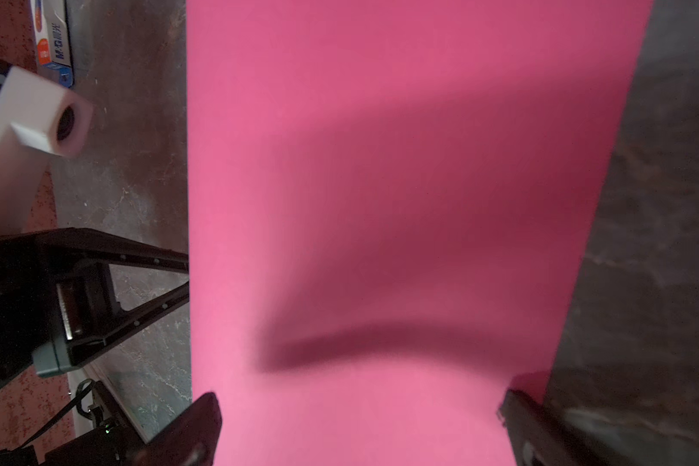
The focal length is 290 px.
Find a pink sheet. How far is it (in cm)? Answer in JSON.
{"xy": [403, 128], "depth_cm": 8.7}
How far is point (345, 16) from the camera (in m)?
0.09
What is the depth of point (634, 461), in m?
0.08
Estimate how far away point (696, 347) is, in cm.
7.0
